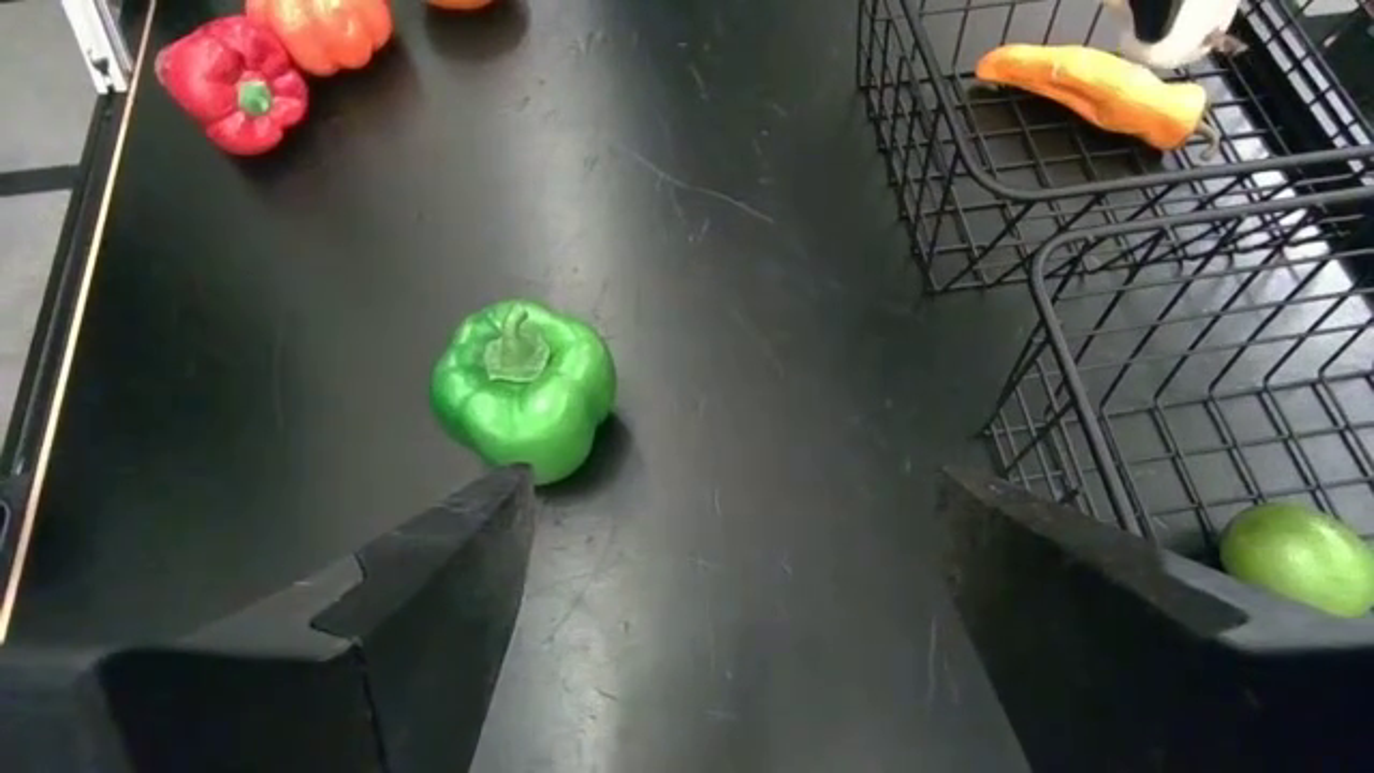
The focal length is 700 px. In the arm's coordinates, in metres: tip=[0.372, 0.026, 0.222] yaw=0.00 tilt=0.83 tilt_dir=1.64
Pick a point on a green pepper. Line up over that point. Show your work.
Green pepper: at (522, 387)
Spot straight below the gripper: (747, 654)
Gap right in the picture ≈ -0.088 m
Gap up in the picture ≈ 0.094 m
Picture right, in the arm's axes = (cos(yaw), sin(yaw)) = (cos(0.00), sin(0.00)) = (1.000, 0.000)
Picture up, in the arm's axes = (-sin(yaw), cos(yaw)) = (0.000, 1.000)
Move = gap right * picture right + gap up * picture up = -0.088 * (1.000, 0.000) + 0.094 * (0.000, 1.000) = (-0.088, 0.094) m
Target = tip + move = (0.372, 0.026) + (-0.088, 0.094) = (0.284, 0.120) m
Distance to move = sqrt((-0.088)^2 + 0.094^2) = 0.129 m
Lined up before the move (within 0.02 m)? 0.129 >= 0.02, so no
